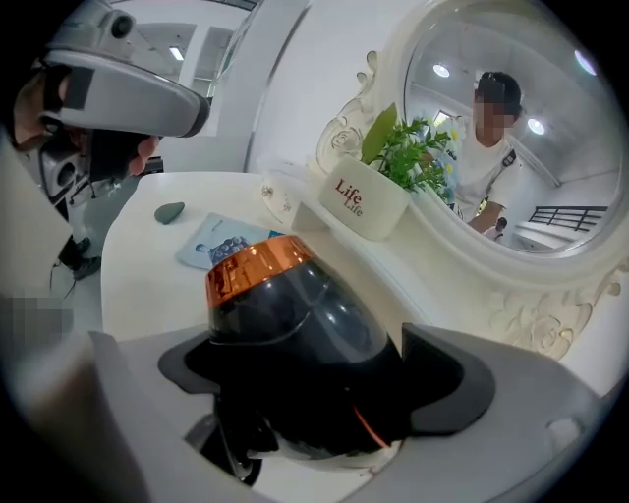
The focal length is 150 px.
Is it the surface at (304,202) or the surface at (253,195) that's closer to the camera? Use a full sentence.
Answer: Comparing the surface at (304,202) with the surface at (253,195), the nearer to the camera is the surface at (304,202).
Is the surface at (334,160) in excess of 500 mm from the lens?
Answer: No
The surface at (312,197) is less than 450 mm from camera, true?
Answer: Yes
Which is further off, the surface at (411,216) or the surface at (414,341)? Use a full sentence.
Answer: In terms of distance to the camera, between the surface at (411,216) and the surface at (414,341) the larger belongs to the surface at (411,216).
